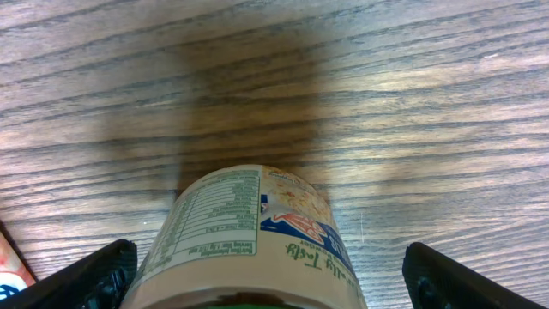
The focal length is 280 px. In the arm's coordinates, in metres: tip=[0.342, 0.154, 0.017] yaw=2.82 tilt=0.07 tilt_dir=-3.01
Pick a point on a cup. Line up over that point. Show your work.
Cup: pixel (249, 249)
Where the gripper would land: (268, 216)
Offset right in the image: about -0.006 m
Offset up in the image: about 0.022 m (as if seen from straight overhead; perspective puts the point's pixel below the landing spot)
Image right, in the arm's axes = (cos(yaw), sin(yaw)) = (cos(2.82), sin(2.82)) = (-0.949, 0.316)
Image up, in the arm's axes = (-sin(yaw), cos(yaw)) = (-0.316, -0.949)
Move = offset right * image right + offset up * image up = -0.006 * (-0.949, 0.316) + 0.022 * (-0.316, -0.949) = (-0.001, -0.023) m
Goal = tip + move = (0.342, 0.154) + (-0.001, -0.023) = (0.341, 0.131) m
Distance to move = sqrt((-0.001)^2 + (-0.023)^2) = 0.023 m
Already lined up (within 0.02 m)? 0.023 >= 0.02, so no
